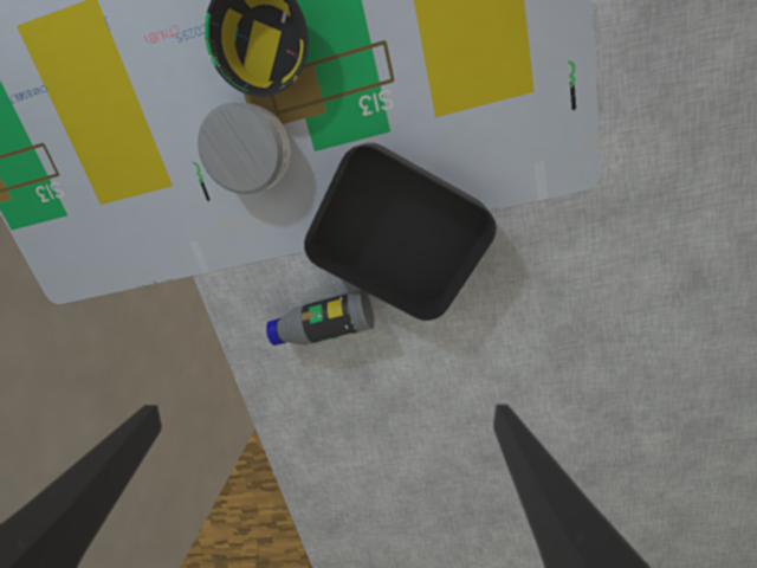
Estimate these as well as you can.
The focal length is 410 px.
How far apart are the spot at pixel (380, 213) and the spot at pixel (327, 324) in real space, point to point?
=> about 5.2 inches
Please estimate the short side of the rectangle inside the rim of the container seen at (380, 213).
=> about 5.0 inches
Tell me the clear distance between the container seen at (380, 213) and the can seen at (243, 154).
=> about 2.0 inches
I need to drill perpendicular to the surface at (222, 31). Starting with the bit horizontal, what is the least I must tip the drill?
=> about 24°
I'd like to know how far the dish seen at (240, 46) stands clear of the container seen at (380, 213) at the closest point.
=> about 3.0 inches
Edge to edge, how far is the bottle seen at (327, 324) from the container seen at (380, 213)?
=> about 0.4 inches
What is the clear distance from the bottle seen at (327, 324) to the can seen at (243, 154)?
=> about 5.2 inches
